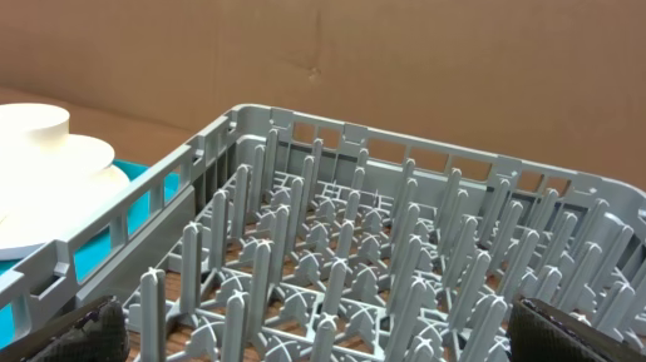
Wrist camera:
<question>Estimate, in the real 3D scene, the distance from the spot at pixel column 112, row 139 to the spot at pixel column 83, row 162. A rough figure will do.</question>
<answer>Roughly 21 centimeters in a straight line.</answer>
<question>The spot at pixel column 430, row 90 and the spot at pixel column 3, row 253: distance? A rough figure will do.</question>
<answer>50 centimeters</answer>
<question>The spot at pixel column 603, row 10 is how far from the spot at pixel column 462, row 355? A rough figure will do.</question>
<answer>They're about 44 centimeters apart.</answer>
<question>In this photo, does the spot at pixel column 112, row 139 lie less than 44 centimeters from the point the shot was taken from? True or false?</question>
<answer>False.</answer>
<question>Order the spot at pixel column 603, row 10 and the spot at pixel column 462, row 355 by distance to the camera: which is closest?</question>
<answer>Should be the spot at pixel column 462, row 355.</answer>
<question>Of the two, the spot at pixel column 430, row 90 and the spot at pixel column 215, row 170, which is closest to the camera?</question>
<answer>The spot at pixel column 215, row 170, I think.</answer>
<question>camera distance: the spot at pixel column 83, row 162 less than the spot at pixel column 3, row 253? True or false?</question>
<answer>False.</answer>
